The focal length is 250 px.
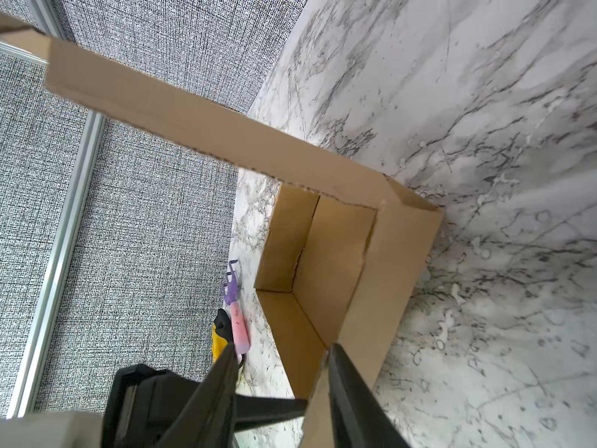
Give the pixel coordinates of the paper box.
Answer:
(323, 248)

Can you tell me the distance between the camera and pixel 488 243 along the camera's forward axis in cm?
14.0

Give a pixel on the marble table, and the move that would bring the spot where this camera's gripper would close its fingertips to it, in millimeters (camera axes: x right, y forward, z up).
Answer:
(517,194), offset (116, 36, 61)

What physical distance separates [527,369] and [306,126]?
0.322 meters

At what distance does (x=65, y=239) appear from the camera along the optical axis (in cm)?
56.2

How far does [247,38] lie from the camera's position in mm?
558

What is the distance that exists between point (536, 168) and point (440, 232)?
54 mm

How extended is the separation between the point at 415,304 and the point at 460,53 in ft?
0.516

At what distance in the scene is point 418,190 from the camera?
0.183 meters

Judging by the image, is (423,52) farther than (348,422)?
Yes

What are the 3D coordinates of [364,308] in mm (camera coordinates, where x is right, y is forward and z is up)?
(33, 133, -40)

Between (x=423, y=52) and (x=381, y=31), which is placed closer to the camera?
(x=423, y=52)

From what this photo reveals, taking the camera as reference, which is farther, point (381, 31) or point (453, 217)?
point (381, 31)

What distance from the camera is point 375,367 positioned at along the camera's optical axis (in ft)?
0.504

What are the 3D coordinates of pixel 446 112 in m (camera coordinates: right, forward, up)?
(0.098, 0.171, 0.070)

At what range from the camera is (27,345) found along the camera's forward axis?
1.672 feet

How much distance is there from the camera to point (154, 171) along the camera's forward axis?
0.698 meters

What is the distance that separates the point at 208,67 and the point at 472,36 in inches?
25.88

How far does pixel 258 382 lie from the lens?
1.262 feet
